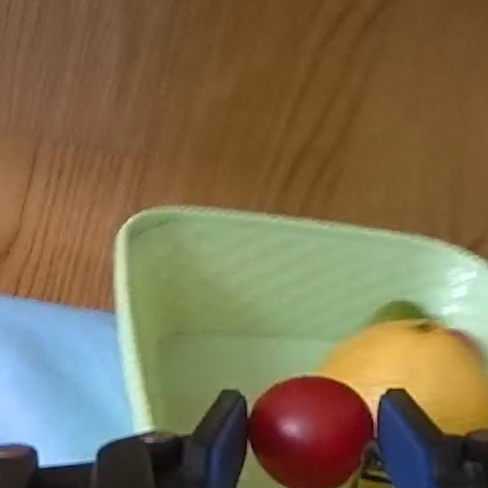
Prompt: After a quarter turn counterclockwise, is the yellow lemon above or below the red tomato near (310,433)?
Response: Above

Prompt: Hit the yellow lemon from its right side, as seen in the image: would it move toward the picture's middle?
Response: Yes

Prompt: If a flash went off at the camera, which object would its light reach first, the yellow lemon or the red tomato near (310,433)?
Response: The red tomato

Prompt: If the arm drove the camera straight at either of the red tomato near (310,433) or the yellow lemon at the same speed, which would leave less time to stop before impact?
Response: The red tomato

